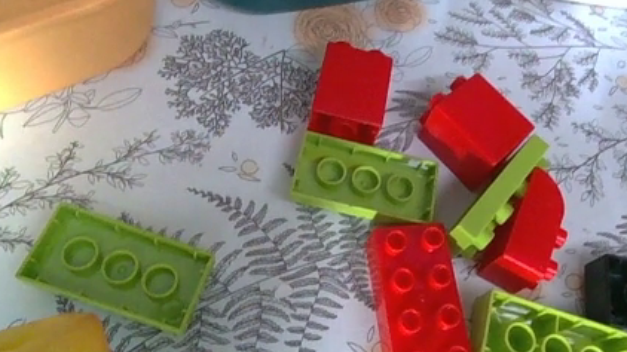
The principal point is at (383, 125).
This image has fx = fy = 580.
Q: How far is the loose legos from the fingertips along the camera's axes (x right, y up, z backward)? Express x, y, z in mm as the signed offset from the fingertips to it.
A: (13, -5, -166)
